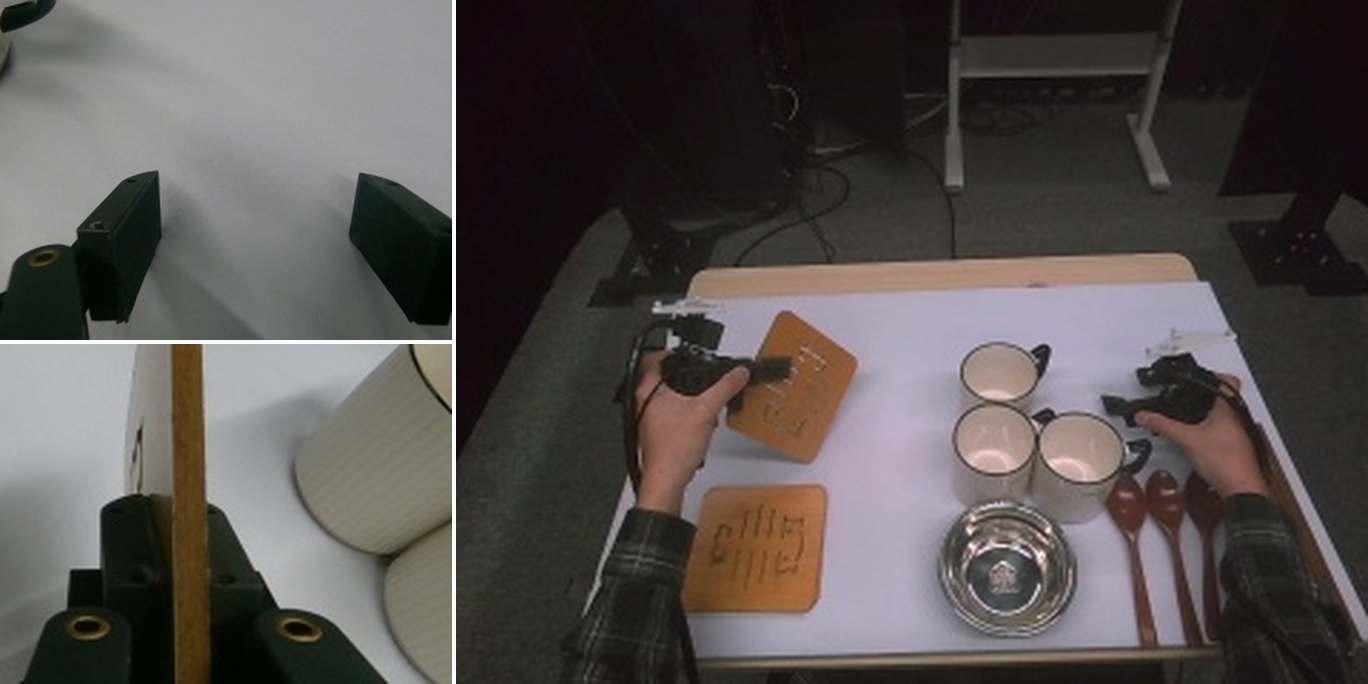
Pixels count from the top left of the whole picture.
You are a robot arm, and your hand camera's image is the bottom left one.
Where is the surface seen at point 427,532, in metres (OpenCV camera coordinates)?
(0.105, 0.010, 0.317)

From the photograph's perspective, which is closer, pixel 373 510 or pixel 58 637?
pixel 58 637

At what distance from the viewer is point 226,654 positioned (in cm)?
8.1

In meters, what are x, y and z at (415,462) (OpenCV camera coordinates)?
(0.087, -0.024, 0.278)

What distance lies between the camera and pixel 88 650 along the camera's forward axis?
0.218 ft

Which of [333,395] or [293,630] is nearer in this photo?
[293,630]

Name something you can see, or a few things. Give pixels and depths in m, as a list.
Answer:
- coaster [188, 430]: 0.079 m

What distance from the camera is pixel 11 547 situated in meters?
0.216

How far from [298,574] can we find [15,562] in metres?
0.148

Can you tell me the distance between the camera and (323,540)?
1.055 ft

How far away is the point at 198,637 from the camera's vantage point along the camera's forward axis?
7.3cm

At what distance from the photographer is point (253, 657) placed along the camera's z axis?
2.96 inches

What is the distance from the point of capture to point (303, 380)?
0.407 metres

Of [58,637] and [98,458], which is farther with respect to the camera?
[98,458]

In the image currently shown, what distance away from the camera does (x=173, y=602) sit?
0.074 meters

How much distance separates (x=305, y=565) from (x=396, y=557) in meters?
0.058

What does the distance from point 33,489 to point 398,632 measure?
198mm

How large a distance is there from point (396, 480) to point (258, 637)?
0.229m
